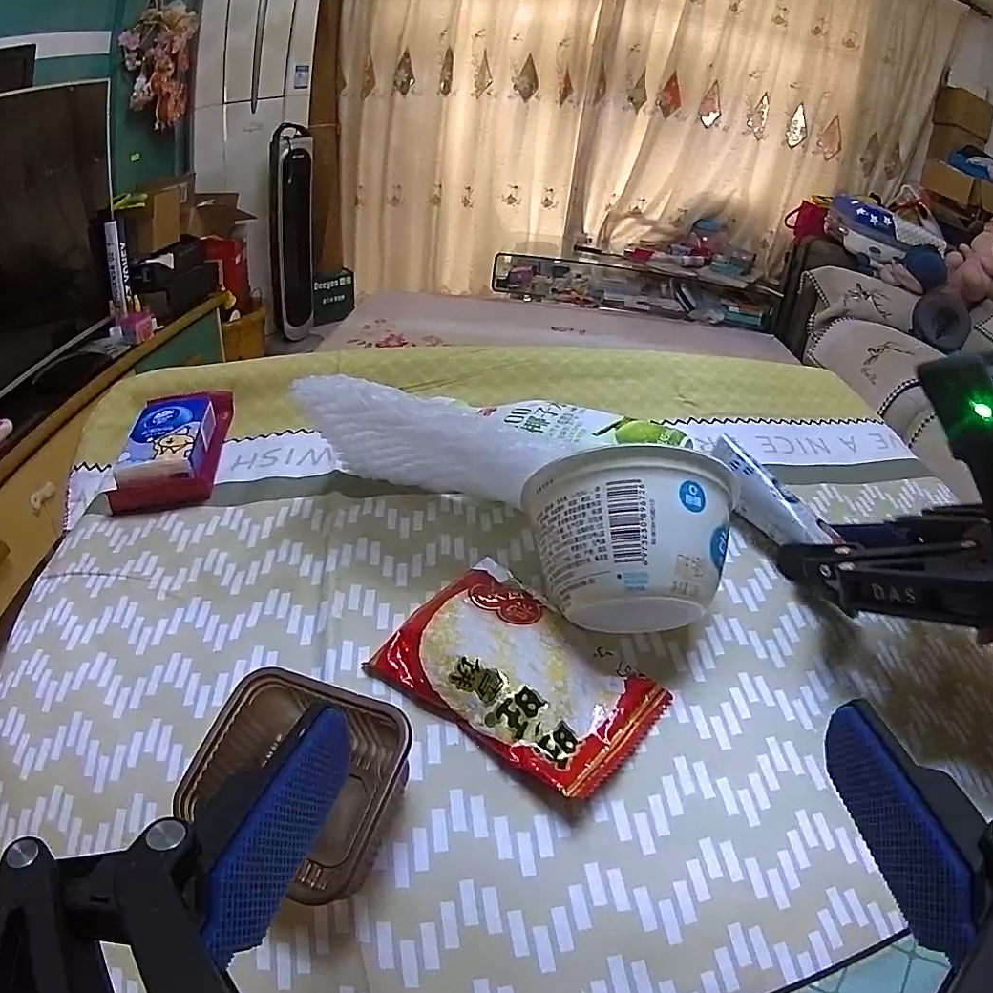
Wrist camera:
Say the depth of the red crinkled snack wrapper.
Its depth is about 22.1 centimeters.
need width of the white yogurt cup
Maybe 7.7 centimeters.
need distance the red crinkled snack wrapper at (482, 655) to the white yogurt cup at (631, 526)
I'd say 7.5 centimeters.
